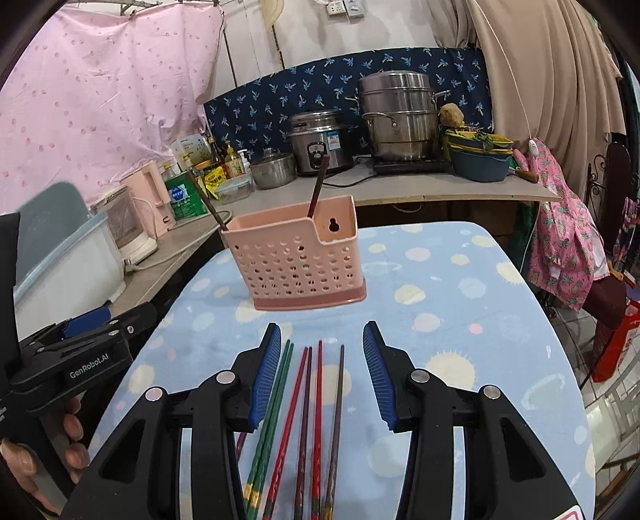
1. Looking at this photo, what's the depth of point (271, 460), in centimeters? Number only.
19.6
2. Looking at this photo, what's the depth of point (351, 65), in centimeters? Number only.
84.1
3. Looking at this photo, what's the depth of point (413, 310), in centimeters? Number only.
33.0
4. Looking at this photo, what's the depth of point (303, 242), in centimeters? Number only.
32.1
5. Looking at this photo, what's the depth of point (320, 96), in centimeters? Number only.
96.0
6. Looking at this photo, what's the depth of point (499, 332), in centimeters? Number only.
25.5
